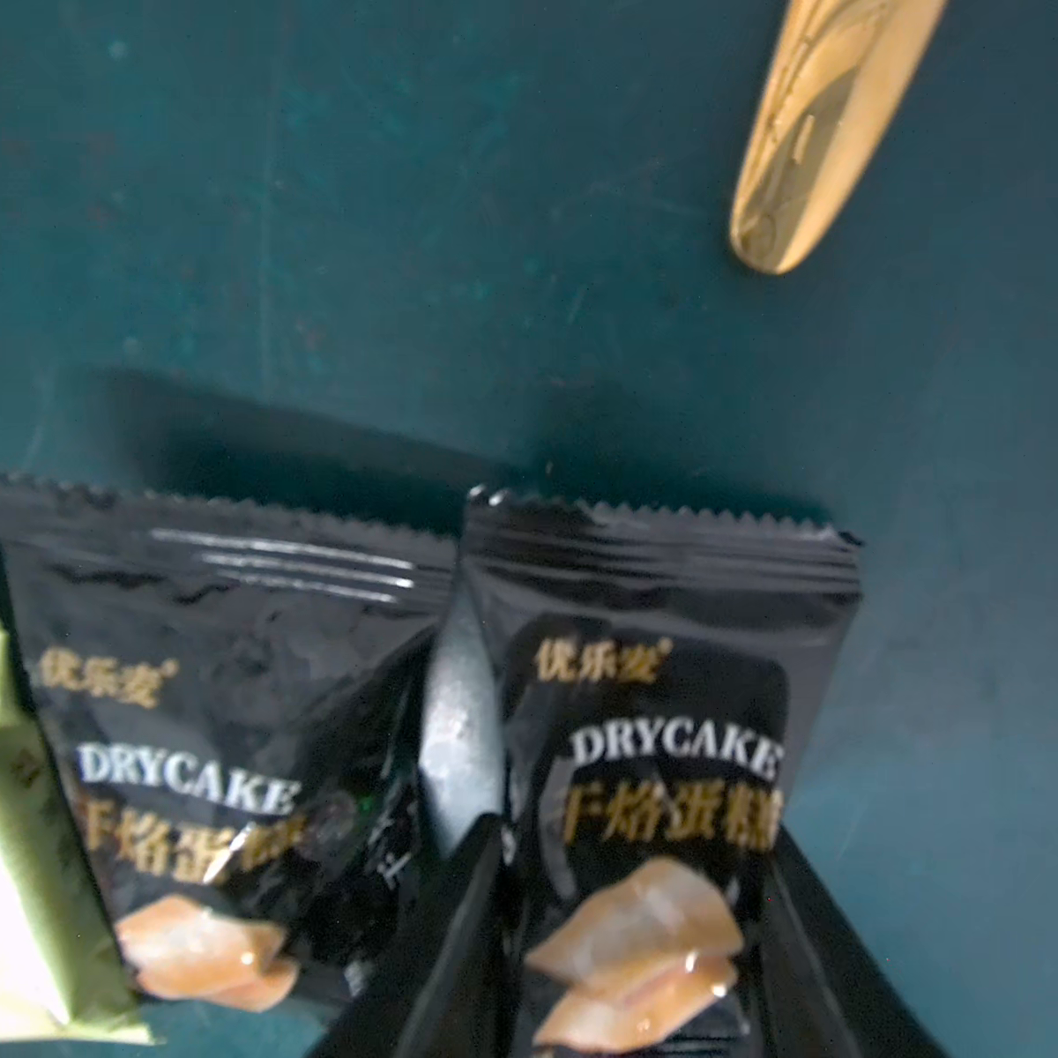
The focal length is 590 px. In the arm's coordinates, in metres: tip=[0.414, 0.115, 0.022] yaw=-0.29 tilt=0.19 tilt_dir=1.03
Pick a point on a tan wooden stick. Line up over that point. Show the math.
Tan wooden stick: at (819, 137)
Spot straight below the gripper: (601, 862)
Gap right in the image ≈ 0.026 m
Gap up in the image ≈ 0.098 m
Image right, in the arm's axes = (cos(yaw), sin(yaw)) = (cos(-0.29), sin(-0.29)) = (0.958, -0.286)
Image up, in the arm's axes = (-sin(yaw), cos(yaw)) = (0.286, 0.958)
Move = gap right · image right + gap up · image up = 0.026 · (0.958, -0.286) + 0.098 · (0.286, 0.958) = (0.053, 0.086) m
Goal = tip + move = (0.414, 0.115) + (0.053, 0.086) = (0.467, 0.201) m
Distance to move = √(0.053² + 0.086²) = 0.101 m
Lined up before moving (within 0.02 m)? 0.101 ≥ 0.02, so no
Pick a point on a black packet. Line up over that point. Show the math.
Black packet: at (224, 733)
Spot straight below the gripper: (601, 862)
Gap right in the image ≈ -0.046 m
Gap up in the image ≈ 0.033 m
Image right, in the arm's axes = (cos(yaw), sin(yaw)) = (cos(-0.29), sin(-0.29)) = (0.958, -0.286)
Image up, in the arm's axes = (-sin(yaw), cos(yaw)) = (0.286, 0.958)
Move = gap right · image right + gap up · image up = -0.046 · (0.958, -0.286) + 0.033 · (0.286, 0.958) = (-0.035, 0.045) m
Goal = tip + move = (0.414, 0.115) + (-0.035, 0.045) = (0.379, 0.160) m
Distance to move = √((-0.035)² + 0.045²) = 0.057 m
Lined up before moving (within 0.02 m)? 0.057 ≥ 0.02, so no
